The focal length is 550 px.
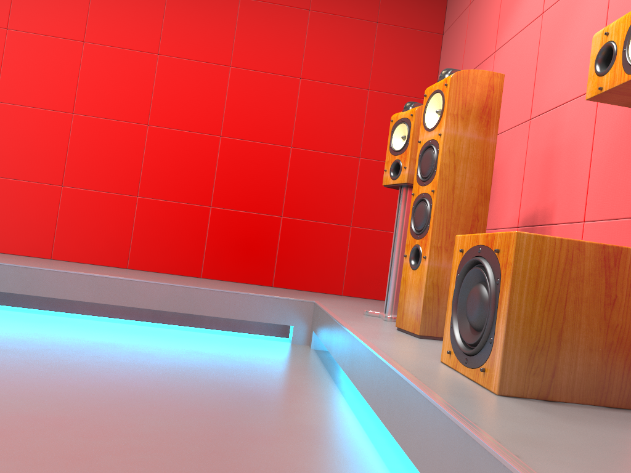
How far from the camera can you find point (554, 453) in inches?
32.3

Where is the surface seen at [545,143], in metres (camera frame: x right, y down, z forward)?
(0.98, -0.40, 2.34)

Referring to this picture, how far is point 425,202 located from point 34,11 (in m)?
3.15

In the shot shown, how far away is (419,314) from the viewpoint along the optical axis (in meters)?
2.02

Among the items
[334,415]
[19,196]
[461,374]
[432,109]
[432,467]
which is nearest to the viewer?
[432,467]

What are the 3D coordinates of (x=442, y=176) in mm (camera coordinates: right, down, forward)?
(470, -223, 2030)

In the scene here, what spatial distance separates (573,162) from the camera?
211 cm

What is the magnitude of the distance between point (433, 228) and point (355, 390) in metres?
0.70

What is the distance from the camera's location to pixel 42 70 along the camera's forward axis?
3.70m

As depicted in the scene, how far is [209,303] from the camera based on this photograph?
300 centimetres

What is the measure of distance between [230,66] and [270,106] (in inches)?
15.7

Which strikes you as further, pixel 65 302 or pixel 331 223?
pixel 331 223

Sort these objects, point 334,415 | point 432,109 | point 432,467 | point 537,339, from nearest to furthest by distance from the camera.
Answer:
point 432,467
point 537,339
point 334,415
point 432,109

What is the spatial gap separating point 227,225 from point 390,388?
262 cm

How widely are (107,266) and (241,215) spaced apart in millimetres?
968

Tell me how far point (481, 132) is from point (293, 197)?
1966 millimetres

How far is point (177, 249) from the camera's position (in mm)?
3775

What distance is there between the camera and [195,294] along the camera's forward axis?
3.00 meters

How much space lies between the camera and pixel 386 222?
3949 millimetres

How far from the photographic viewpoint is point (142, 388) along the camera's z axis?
1771mm

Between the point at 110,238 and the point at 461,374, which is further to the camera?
the point at 110,238

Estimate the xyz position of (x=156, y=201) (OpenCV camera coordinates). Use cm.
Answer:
(-109, -24, 377)

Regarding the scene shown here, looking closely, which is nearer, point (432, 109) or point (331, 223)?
point (432, 109)
